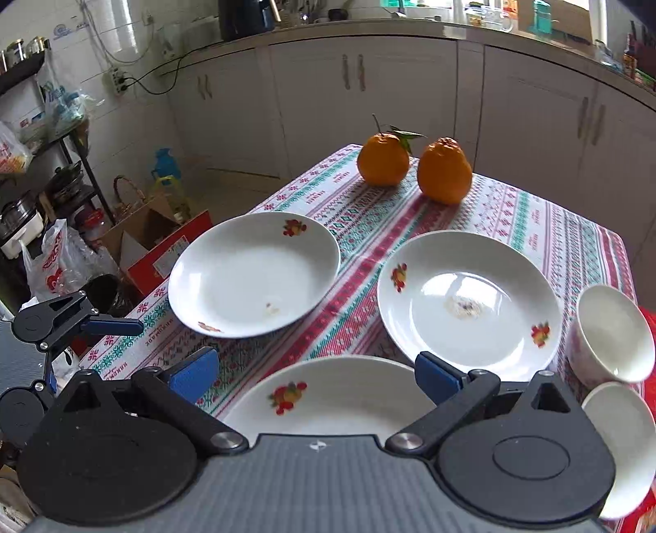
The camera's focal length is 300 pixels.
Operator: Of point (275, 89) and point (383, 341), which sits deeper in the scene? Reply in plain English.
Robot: Ranking point (275, 89) and point (383, 341) by depth, the farther comes out as point (275, 89).
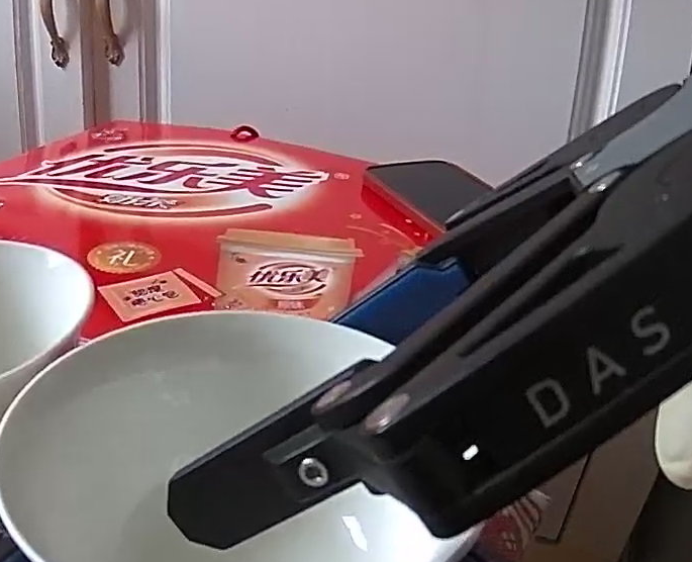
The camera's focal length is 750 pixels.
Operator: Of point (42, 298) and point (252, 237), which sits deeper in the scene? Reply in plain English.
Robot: Ranking point (42, 298) and point (252, 237) by depth, the farther comes out as point (252, 237).
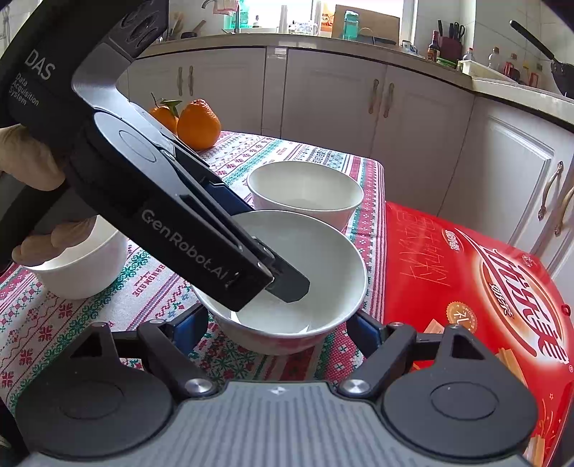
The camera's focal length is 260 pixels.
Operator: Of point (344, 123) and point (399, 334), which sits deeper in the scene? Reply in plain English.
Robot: Ranking point (344, 123) and point (399, 334) by depth, the farther comes out as point (344, 123).
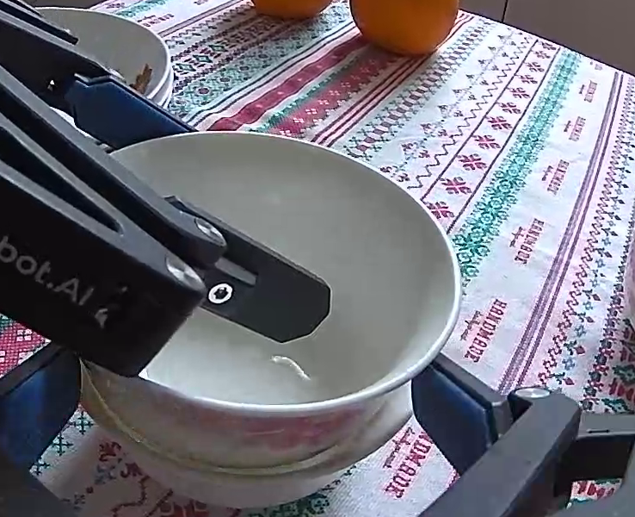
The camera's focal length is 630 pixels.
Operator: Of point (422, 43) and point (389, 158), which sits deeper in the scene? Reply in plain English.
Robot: Ranking point (422, 43) and point (389, 158) by depth, the farther comes out as point (422, 43).
